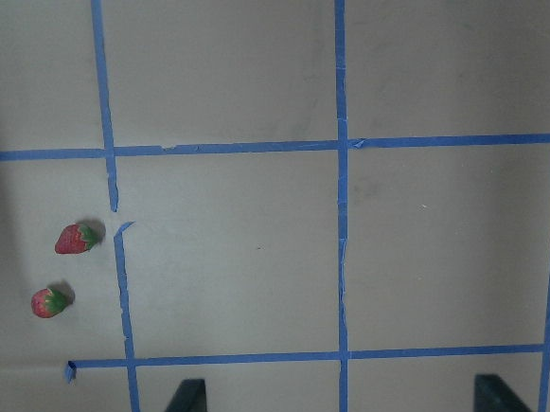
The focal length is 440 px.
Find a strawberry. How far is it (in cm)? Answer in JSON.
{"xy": [77, 239], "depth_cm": 44.9}
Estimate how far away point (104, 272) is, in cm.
48.5
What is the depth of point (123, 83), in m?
0.446
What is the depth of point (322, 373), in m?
0.514
